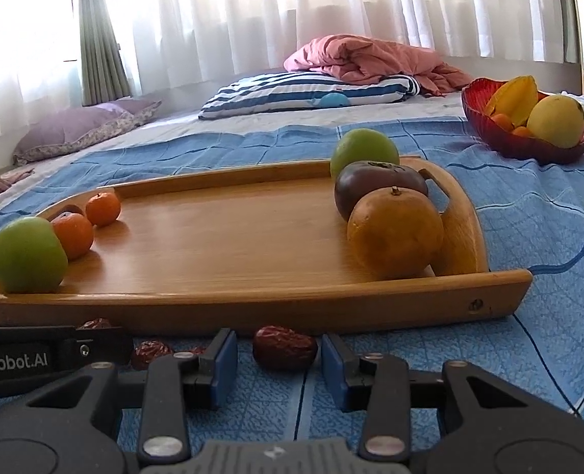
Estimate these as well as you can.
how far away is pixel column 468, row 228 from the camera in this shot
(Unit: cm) Looks like 20.1 cm.
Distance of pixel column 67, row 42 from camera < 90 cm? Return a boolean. False
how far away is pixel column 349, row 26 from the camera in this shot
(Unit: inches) Looks like 58.7 in.
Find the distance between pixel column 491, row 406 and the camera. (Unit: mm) I'd say 73 mm.
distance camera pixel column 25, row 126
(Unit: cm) It's about 119.9 cm away.
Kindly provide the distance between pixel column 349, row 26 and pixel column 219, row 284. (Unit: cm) It's about 161.7 cm.
